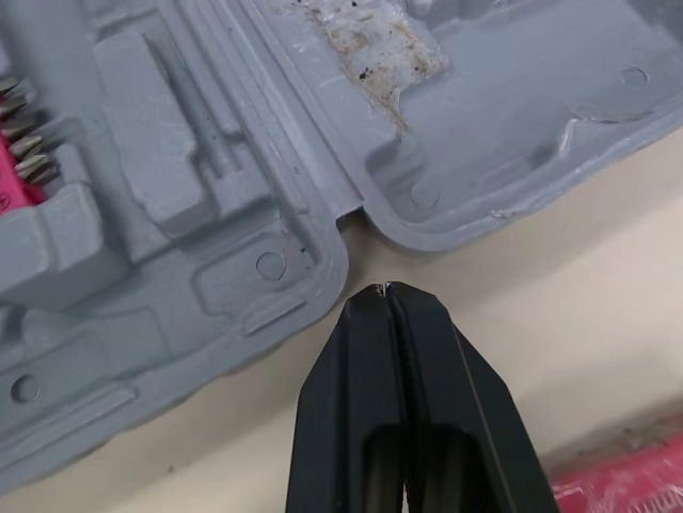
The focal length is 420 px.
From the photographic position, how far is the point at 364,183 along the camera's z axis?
0.332ft

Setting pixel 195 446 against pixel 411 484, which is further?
pixel 195 446

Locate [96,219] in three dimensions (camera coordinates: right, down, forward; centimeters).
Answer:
(-6.2, -0.9, 10.5)

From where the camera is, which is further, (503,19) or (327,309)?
(503,19)

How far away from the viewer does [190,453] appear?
108 mm

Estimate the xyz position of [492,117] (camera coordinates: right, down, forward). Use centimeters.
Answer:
(4.5, -4.2, 12.6)

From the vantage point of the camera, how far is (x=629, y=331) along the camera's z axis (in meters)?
0.119

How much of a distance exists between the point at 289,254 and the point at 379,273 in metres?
0.025

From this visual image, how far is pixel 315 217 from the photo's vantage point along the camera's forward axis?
0.100 m

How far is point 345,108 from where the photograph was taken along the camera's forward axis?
0.113 meters

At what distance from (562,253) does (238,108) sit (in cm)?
10.1

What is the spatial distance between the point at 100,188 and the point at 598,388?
0.493 ft

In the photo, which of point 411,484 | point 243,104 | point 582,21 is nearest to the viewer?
point 411,484

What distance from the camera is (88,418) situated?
92mm

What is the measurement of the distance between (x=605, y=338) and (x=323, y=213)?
88mm

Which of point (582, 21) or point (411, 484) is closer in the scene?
point (411, 484)

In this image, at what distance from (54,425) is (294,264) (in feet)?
0.214

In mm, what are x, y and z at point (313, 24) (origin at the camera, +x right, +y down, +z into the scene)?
(-9, -69, 124)

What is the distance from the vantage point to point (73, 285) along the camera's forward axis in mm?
106

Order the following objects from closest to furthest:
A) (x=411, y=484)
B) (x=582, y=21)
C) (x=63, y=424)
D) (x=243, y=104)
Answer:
(x=411, y=484), (x=63, y=424), (x=243, y=104), (x=582, y=21)

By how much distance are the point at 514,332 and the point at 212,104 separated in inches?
4.20

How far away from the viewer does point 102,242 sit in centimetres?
10.3

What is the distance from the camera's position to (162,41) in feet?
0.428
